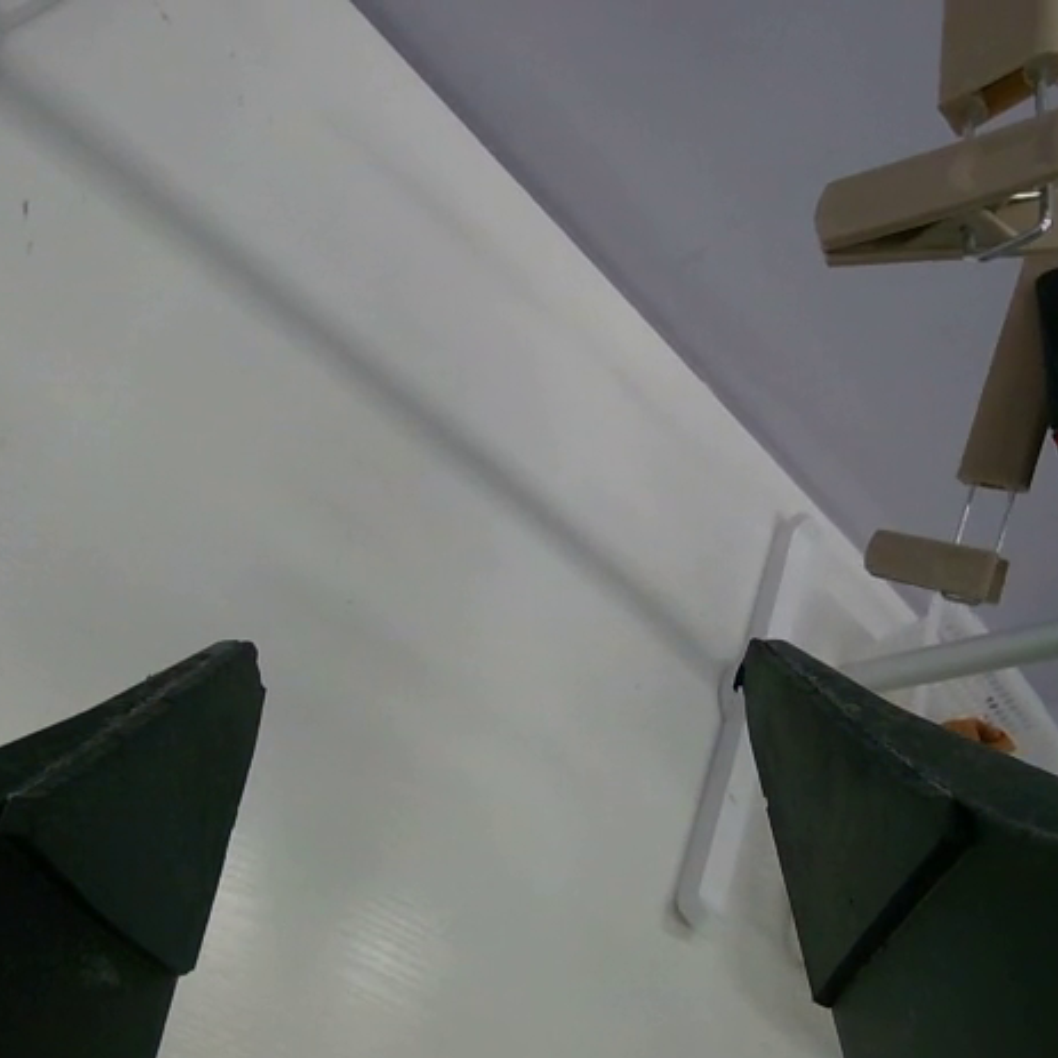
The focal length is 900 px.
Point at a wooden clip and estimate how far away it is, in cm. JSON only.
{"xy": [908, 211], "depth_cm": 21.2}
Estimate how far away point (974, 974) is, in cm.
7.4
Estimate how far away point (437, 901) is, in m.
0.475
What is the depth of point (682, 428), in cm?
72.2
